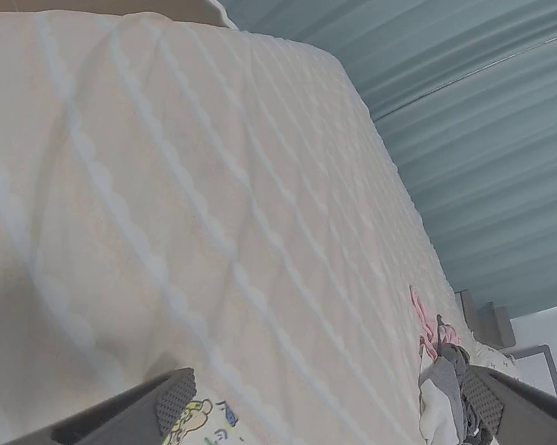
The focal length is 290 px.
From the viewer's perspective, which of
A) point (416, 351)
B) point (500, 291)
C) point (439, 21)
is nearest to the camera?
point (416, 351)

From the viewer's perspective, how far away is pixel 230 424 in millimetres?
201

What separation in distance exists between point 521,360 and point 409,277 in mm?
1413

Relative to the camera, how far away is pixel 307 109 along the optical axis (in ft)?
1.96

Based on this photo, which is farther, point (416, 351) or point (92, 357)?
point (416, 351)

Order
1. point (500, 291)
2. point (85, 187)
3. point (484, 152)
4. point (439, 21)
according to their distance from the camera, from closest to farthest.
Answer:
point (85, 187)
point (439, 21)
point (484, 152)
point (500, 291)

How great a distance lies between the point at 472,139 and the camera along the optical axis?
116.7 cm

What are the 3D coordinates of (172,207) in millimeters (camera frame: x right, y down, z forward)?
(-96, -13, 256)

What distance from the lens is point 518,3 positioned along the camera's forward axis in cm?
77.9

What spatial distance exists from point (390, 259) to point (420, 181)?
90.5cm

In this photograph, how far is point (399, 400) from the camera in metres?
0.44

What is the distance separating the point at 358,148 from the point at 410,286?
0.41 meters

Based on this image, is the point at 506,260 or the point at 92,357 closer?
the point at 92,357

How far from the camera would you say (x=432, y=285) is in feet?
3.10

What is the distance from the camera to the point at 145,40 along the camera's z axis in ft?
0.97

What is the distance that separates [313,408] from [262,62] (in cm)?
56.5

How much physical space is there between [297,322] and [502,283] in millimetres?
1876

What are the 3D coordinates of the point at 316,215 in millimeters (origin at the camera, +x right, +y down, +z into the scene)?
(60, -11, 453)

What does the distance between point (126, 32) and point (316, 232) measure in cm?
36.2

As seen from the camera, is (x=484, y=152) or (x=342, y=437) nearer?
(x=342, y=437)

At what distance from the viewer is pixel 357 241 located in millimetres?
538

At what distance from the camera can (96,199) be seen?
0.20 m

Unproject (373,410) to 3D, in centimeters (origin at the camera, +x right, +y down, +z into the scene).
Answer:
(13.3, 28.2, 36.2)
